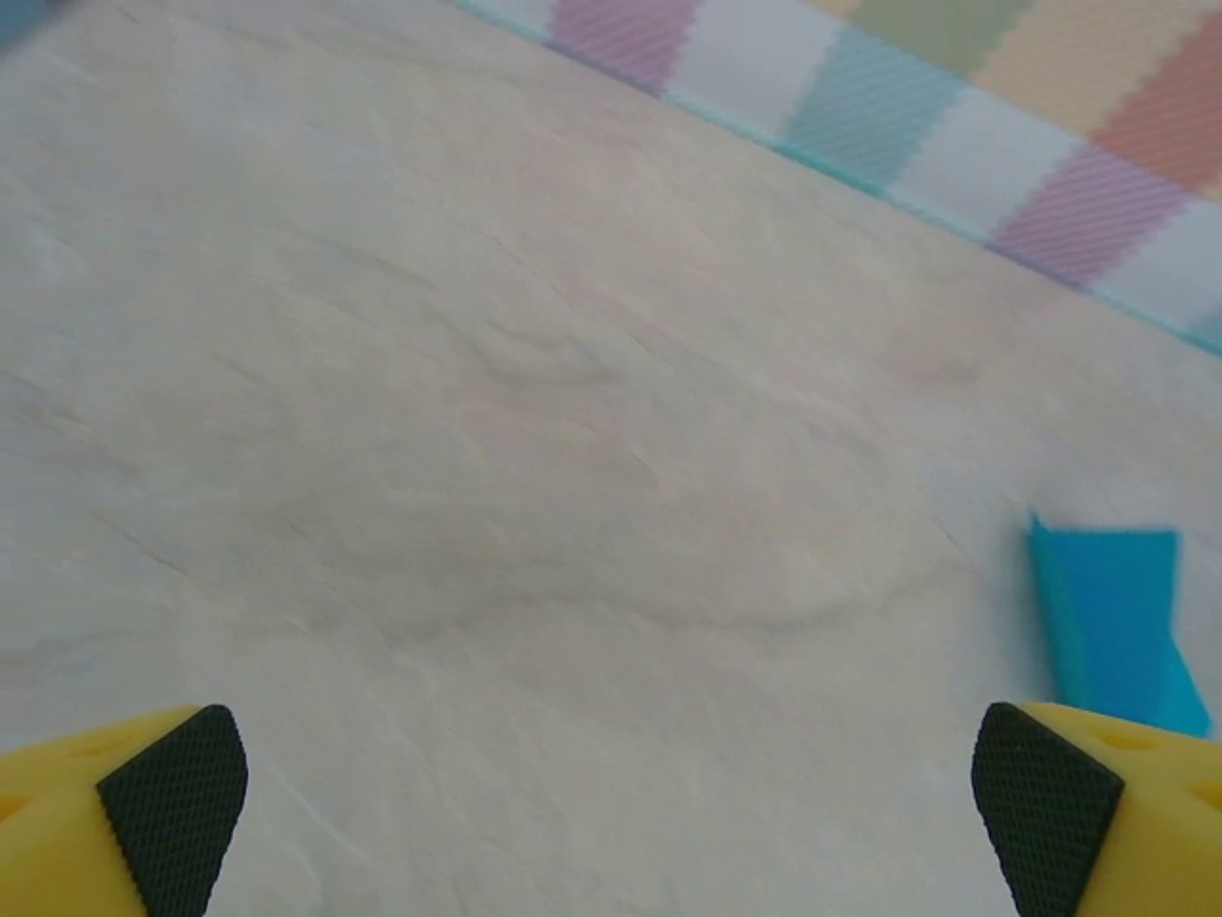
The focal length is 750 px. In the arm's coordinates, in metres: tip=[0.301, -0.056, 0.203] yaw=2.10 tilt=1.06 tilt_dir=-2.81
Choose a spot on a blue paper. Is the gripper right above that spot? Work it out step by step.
Blue paper: pixel (1114, 621)
Where the gripper would land: (416, 866)
Offset right in the image: about 0.301 m
Offset up in the image: about 0.102 m
Image right, in the arm's axes = (cos(yaw), sin(yaw)) = (cos(2.10), sin(2.10)) = (-0.505, 0.863)
Image up, in the arm's axes = (-sin(yaw), cos(yaw)) = (-0.863, -0.505)
Move = offset right * image right + offset up * image up = 0.301 * (-0.505, 0.863) + 0.102 * (-0.863, -0.505) = (-0.240, 0.208) m
Target = tip + move = (0.301, -0.056) + (-0.240, 0.208) = (0.061, 0.152) m
Distance to move = sqrt((-0.240)^2 + 0.208^2) = 0.318 m
Lined up (within 0.02 m)? 0.318 >= 0.02, so no
